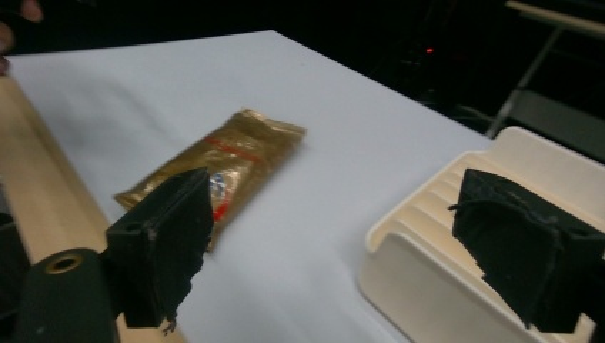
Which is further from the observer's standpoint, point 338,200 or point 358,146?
point 358,146

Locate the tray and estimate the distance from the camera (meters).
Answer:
(441,236), 0.230 meters

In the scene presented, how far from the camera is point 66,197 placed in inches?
11.58

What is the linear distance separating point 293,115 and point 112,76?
0.893 ft

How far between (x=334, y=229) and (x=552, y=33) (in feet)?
5.419

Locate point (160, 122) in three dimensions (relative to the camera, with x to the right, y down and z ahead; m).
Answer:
(-0.175, -0.062, 0.385)

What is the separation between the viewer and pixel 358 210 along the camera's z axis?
319mm

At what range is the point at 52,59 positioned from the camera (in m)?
0.460

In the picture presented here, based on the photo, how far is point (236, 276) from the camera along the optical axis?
24.2 cm

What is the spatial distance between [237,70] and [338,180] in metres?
0.302

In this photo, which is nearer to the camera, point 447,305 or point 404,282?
point 447,305

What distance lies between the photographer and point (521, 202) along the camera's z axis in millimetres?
69

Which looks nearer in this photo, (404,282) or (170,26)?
(404,282)

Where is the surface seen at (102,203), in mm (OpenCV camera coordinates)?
(-180, 28, 278)

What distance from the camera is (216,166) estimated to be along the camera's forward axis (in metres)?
0.297

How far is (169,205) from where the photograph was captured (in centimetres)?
7.1

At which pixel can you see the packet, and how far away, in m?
(229, 162), 0.303 m

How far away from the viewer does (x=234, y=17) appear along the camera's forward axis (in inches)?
53.11
